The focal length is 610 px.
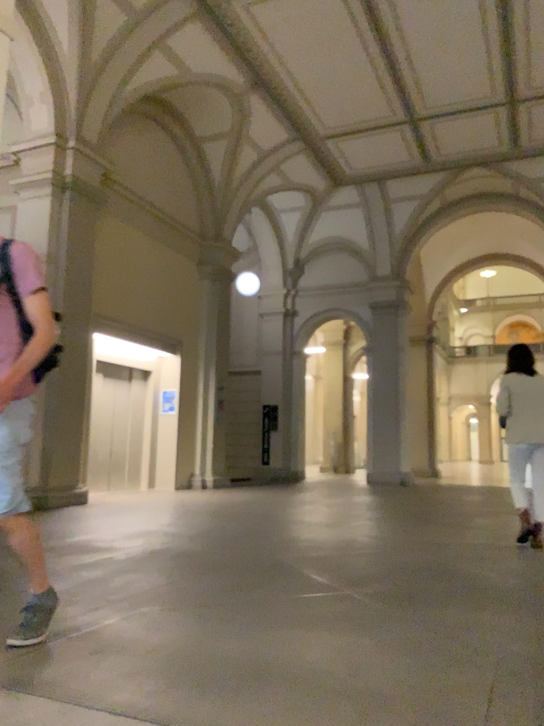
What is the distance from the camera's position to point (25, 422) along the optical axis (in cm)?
227

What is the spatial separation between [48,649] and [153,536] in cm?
249

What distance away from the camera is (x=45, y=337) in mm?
2348

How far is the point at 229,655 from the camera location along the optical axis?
229 centimetres

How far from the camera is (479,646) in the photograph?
8.02 feet

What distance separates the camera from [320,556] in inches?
166

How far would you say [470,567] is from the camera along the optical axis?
154 inches

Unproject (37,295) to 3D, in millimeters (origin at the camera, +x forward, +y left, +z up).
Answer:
(2324, 901, 251)

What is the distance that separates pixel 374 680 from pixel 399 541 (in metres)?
2.76

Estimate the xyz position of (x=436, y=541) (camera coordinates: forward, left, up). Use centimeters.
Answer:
(475, -127, -141)

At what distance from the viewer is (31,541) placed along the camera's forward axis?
2389 millimetres

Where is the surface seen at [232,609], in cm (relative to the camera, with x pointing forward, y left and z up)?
(289, 19, -118)

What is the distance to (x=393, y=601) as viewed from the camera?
10.2ft

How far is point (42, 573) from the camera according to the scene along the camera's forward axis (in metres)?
2.50

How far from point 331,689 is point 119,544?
2.77 meters
